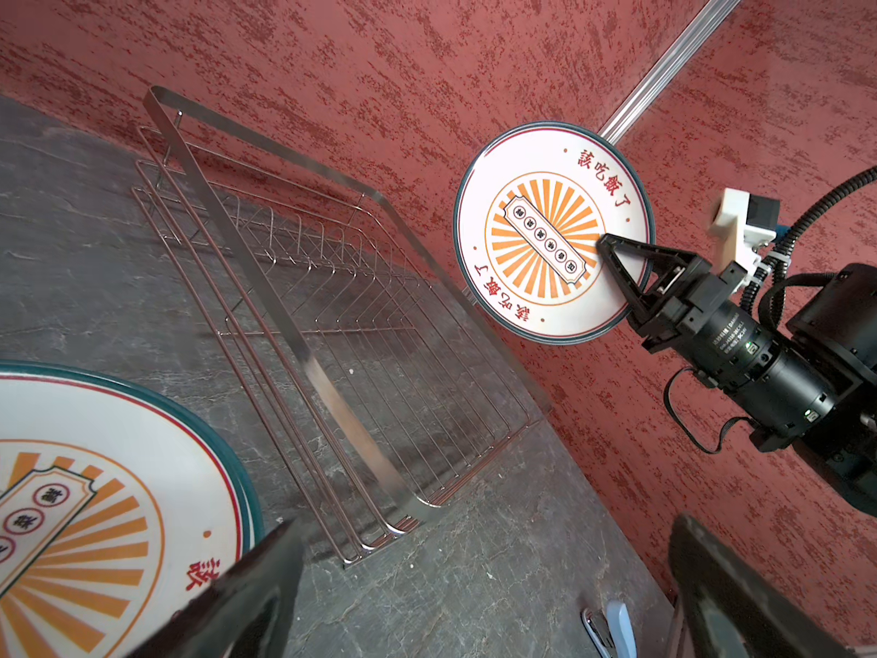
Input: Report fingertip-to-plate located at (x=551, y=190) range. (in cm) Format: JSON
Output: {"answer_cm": 29.6}
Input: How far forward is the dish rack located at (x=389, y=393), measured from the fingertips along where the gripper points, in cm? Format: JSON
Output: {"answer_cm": 30.6}
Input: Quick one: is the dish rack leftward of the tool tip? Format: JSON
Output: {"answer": true}
